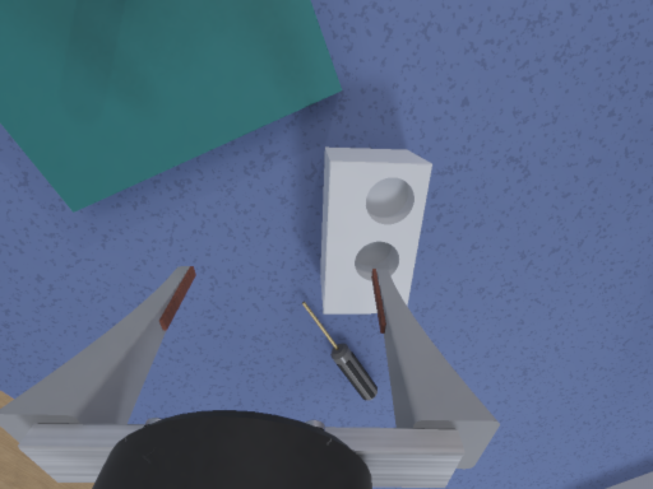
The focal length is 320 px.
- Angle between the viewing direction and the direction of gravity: 25 deg
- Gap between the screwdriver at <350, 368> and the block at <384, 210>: 0.02 m
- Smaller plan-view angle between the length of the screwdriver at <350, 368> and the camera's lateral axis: 61 deg
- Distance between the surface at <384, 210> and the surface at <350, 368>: 0.15 m
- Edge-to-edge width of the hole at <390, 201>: 0.03 m
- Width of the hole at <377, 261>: 0.03 m
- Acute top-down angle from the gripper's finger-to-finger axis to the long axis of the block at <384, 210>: 88 deg
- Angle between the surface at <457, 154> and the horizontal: 0 deg
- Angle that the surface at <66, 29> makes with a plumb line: 90 deg
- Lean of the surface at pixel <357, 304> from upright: 90 deg
